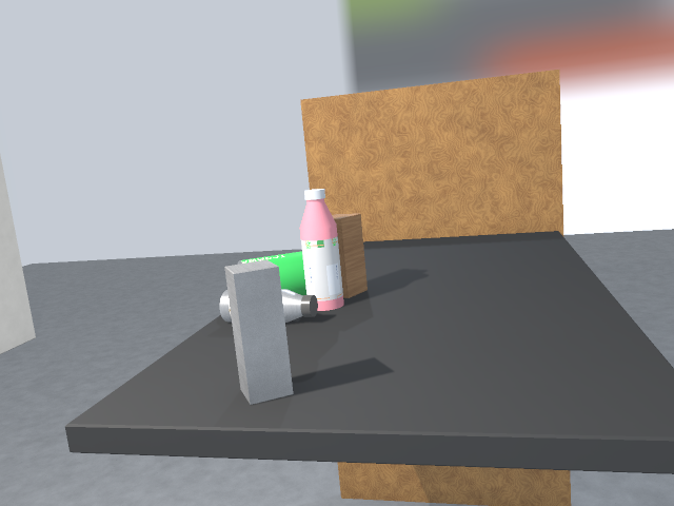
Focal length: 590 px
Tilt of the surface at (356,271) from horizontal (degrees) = 90 degrees
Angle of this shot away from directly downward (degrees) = 80 degrees
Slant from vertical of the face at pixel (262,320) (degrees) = 0 degrees
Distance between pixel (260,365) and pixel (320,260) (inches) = 12 inches
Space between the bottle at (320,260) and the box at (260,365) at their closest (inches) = 10 inches
